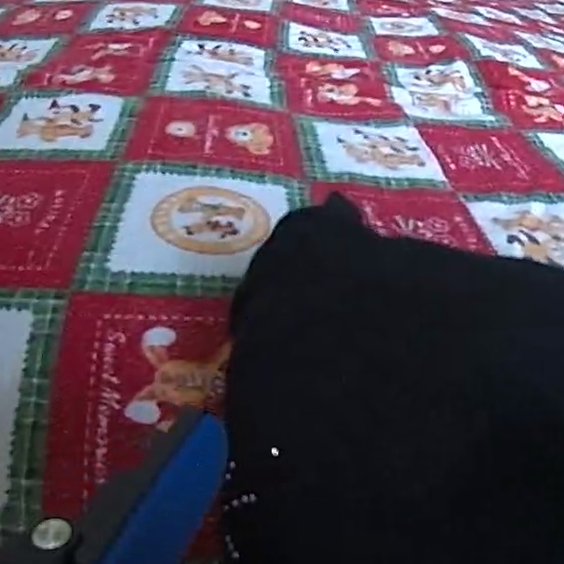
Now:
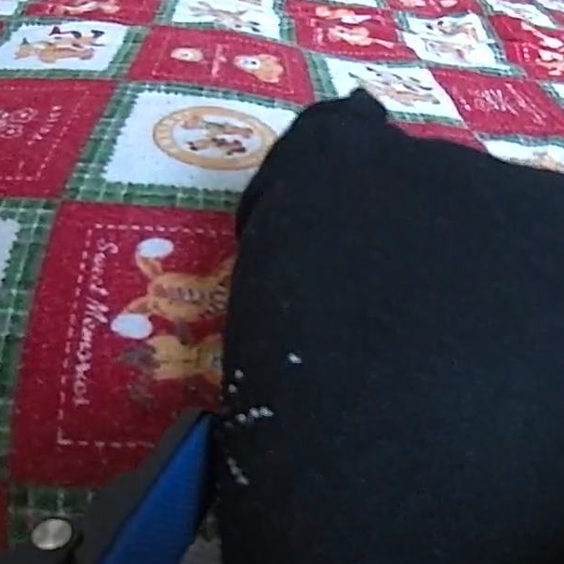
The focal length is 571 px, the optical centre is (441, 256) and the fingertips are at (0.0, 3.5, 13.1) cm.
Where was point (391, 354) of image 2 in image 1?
[371, 442]
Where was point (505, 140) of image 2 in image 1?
[489, 199]
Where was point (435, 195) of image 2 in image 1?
[404, 296]
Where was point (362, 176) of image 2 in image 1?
[339, 279]
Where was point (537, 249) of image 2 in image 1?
[498, 343]
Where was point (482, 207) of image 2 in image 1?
[452, 299]
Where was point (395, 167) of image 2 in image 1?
[369, 268]
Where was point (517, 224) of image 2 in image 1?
[485, 314]
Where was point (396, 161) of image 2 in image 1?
[369, 263]
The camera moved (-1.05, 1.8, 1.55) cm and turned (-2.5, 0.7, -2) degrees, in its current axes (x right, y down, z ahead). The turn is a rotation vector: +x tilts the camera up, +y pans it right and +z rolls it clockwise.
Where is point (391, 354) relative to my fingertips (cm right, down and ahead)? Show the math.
Same point in image 1: (371, 442)
Lens distortion: too large to triangulate
Depth ≈ 10.7 cm
Right of the camera = (x - centre x) · depth / focal length = (391 - 441) · 10.7 / 571 = -0.9 cm
Down from the camera = (y - centre y) · depth / focal length = (354 - 256) · 10.7 / 571 = 1.8 cm
From the fingertips = (right, down, depth) - fingertips = (-0.9, 1.8, 10.7) - (0.0, 3.5, 13.1) = (-0.9, -1.7, -2.4) cm
Would closing now pinch that exact spot? no
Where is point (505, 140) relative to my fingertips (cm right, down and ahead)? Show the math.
Same point in image 1: (489, 199)
Lens distortion: too large to triangulate
Depth ≈ 30.1 cm
Right of the camera ≈ 3.5 cm
Down from the camera ≈ -6.3 cm
From the fingertips = (right, down, depth) - fingertips = (3.5, -6.3, 30.1) - (0.0, 3.5, 13.1) = (3.5, -9.8, 17.0) cm
Would closing now pinch that exact spot? no
